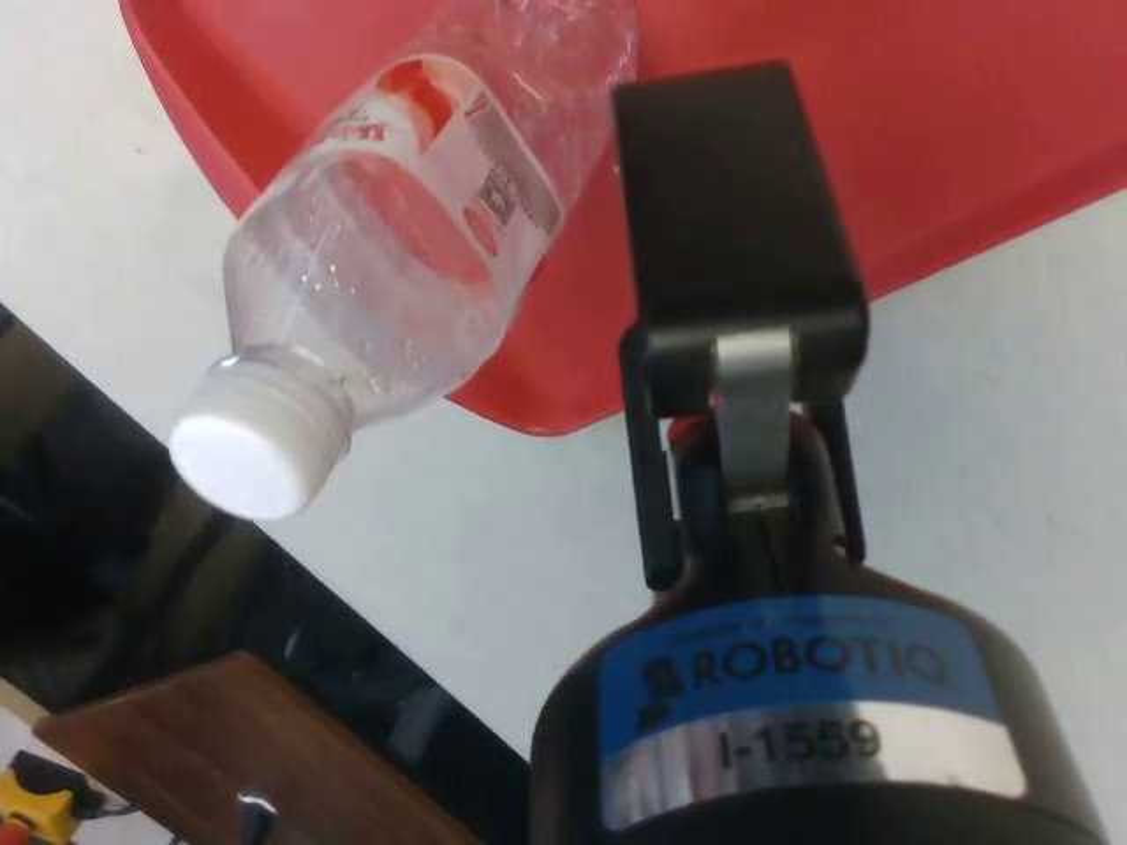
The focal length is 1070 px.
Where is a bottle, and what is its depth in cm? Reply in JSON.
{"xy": [377, 268], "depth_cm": 23.9}
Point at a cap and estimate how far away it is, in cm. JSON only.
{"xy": [259, 439], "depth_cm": 21.3}
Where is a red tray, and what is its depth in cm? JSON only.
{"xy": [969, 118], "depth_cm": 35.7}
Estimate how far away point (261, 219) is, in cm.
24.4
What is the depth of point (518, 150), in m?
0.287
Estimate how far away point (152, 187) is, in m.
0.486
